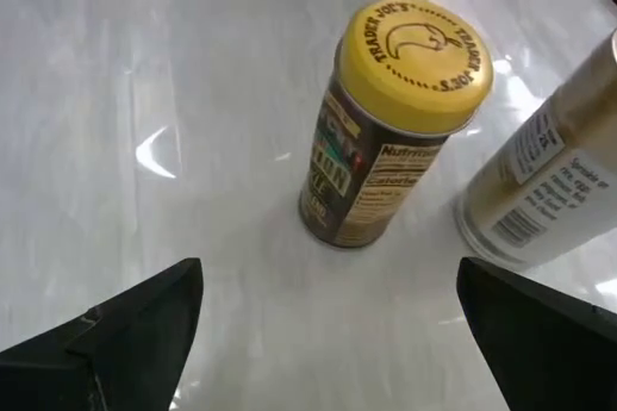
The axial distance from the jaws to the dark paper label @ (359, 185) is 4.0 cm.
